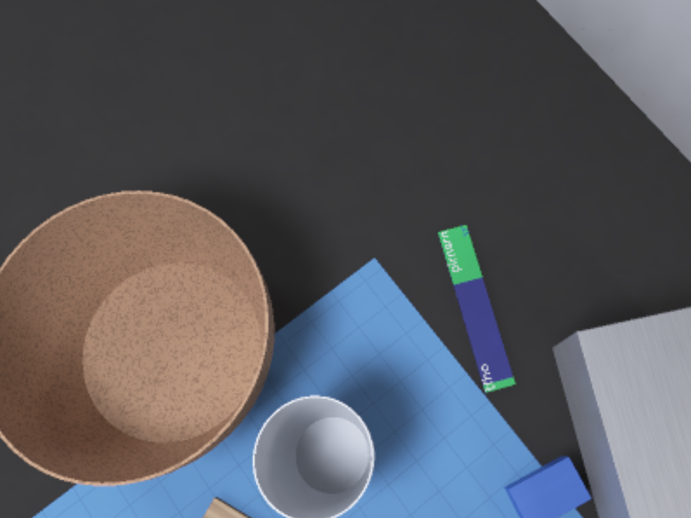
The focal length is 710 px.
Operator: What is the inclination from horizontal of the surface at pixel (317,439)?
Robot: 0 degrees.
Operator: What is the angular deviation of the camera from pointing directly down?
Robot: 15 degrees.
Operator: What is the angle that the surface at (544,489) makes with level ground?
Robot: 0 degrees.
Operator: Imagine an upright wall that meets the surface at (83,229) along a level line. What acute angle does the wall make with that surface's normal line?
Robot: 82 degrees.
